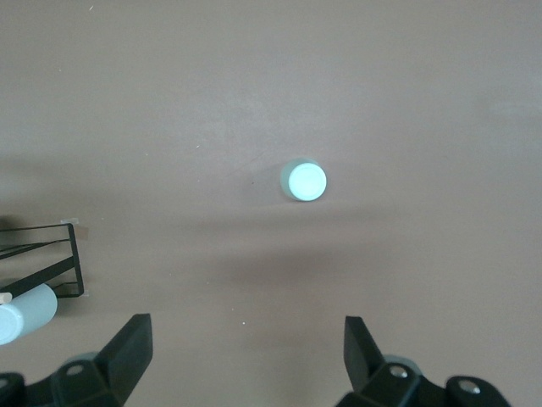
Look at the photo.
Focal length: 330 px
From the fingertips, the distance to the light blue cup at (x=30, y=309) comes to 45 centimetres.
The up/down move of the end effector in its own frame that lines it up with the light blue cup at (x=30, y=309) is 12 centimetres down.
